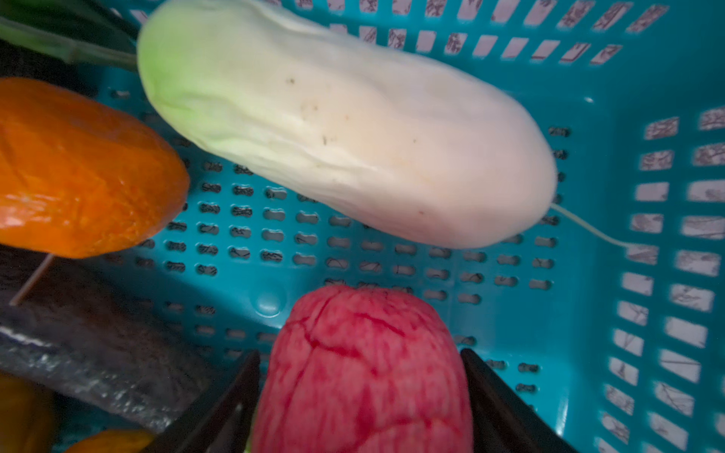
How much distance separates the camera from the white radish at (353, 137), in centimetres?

6.9

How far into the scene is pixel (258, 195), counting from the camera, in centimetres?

11.8

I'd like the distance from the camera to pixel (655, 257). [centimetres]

9.3

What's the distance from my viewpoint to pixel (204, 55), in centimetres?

6.8

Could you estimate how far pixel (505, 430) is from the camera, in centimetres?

6.5

